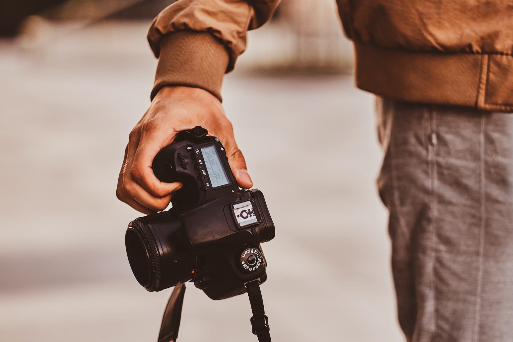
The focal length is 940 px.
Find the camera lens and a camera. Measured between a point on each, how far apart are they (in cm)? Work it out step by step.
Camera lens: at (159, 251), depth ~ 78.5 cm
Camera: at (201, 224), depth ~ 78.6 cm
Gap in the image plane ~ 4.2 cm
Depth gap = 78.6 - 78.5 = 0.1 cm
Total distance = sqrt(gap in the image plane**2 + depth gap**2) = sqrt(4.2**2 + 0.1**2) = 4.2 cm
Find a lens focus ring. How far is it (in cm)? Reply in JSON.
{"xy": [148, 259], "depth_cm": 78.6}
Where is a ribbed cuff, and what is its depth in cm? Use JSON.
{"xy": [191, 62], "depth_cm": 84.0}
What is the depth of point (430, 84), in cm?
82.8
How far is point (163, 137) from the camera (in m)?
0.793
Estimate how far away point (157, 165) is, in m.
0.777
